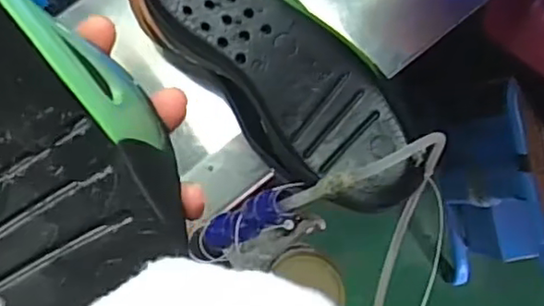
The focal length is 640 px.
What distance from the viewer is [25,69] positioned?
0.224 meters

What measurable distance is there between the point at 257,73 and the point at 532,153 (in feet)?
1.662

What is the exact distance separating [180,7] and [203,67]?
0.160ft

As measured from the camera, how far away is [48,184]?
0.242m

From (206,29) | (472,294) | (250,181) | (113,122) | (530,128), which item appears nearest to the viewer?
(113,122)

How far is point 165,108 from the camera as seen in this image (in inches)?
9.40

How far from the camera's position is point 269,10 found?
0.508m

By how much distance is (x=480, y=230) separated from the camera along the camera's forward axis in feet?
4.150

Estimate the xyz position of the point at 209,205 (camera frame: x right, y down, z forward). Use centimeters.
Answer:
(-5.7, 4.7, 58.0)

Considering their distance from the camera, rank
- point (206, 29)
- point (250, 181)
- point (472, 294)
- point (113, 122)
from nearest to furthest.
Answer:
point (113, 122) < point (206, 29) < point (250, 181) < point (472, 294)

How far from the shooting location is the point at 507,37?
2.652ft

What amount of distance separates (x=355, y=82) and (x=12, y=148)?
0.331 m

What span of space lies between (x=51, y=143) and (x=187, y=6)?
0.910 feet

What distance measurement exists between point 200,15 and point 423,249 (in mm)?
913

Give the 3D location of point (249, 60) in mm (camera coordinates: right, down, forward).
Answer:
(-18, -73, 501)

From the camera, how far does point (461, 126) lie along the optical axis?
1139mm

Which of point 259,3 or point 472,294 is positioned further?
point 472,294

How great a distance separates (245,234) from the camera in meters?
0.491

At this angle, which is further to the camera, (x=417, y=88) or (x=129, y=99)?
(x=417, y=88)

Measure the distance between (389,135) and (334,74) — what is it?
65 millimetres

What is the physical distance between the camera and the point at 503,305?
4.191 ft

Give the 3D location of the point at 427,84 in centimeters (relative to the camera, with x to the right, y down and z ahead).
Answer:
(28.3, -12.7, 118.6)
